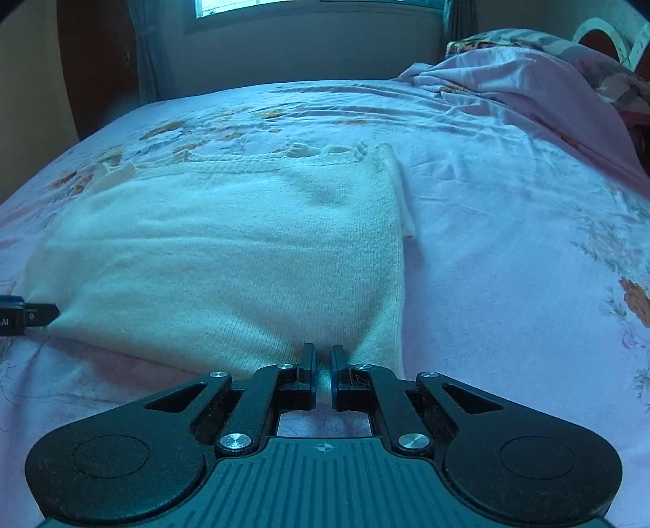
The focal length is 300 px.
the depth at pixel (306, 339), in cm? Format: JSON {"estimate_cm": 15.4}
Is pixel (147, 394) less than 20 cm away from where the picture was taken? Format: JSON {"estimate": true}
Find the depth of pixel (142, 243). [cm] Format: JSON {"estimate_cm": 21.7}
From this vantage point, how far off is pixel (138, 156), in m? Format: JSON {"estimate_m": 0.437}
